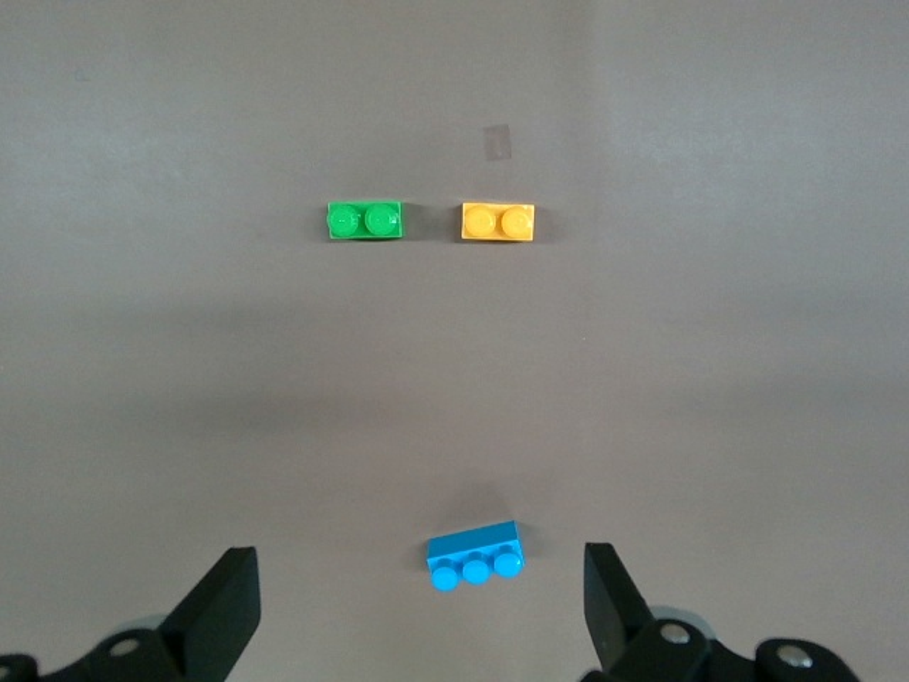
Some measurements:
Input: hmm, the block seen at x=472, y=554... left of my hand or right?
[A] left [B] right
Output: B
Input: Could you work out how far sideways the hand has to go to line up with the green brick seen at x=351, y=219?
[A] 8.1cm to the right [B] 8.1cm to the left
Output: B
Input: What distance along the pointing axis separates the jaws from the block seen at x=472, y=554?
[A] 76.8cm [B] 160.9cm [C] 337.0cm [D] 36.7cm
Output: D
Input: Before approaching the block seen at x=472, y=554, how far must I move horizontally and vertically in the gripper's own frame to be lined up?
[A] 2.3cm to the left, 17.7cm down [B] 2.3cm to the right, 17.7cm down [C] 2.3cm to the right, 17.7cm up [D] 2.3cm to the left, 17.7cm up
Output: B
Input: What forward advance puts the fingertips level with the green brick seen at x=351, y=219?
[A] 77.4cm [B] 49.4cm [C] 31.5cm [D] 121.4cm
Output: C
